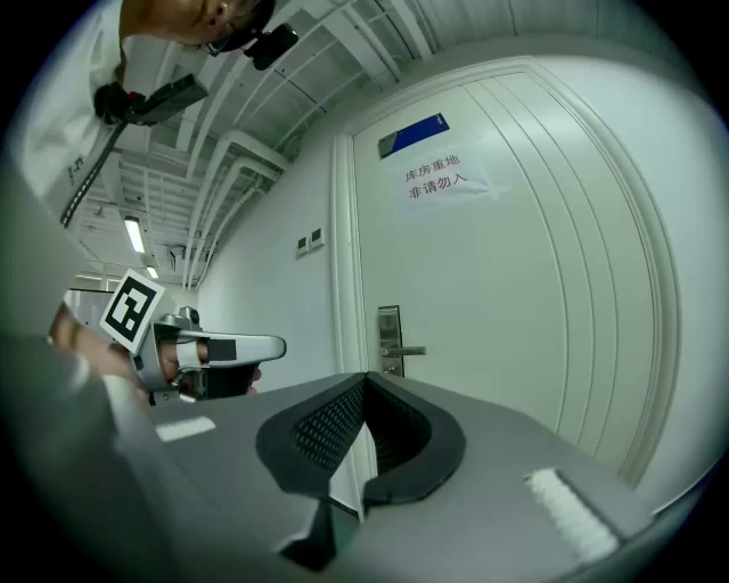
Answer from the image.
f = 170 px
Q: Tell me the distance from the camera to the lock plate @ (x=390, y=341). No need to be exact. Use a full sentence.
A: From the viewpoint of this photo, the lock plate @ (x=390, y=341) is 51cm away.
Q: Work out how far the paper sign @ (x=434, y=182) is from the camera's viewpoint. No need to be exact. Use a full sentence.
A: The photo places the paper sign @ (x=434, y=182) at a depth of 46cm.
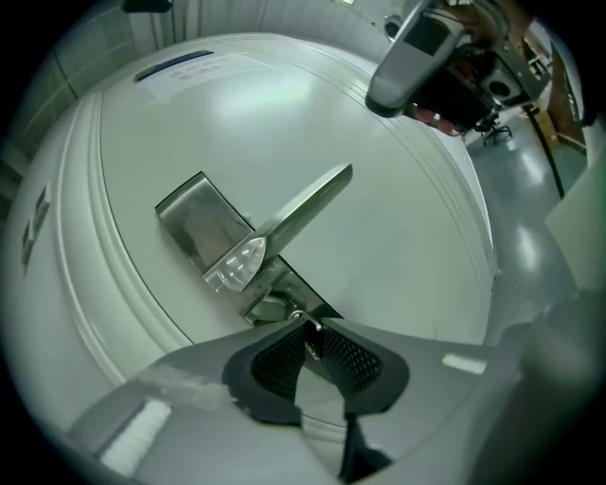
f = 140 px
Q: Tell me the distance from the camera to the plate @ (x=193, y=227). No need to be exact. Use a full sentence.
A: From the viewpoint of this photo, the plate @ (x=193, y=227) is 12cm away.
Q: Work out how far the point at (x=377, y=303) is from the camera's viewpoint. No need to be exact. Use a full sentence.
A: The photo places the point at (x=377, y=303) at a depth of 16cm.
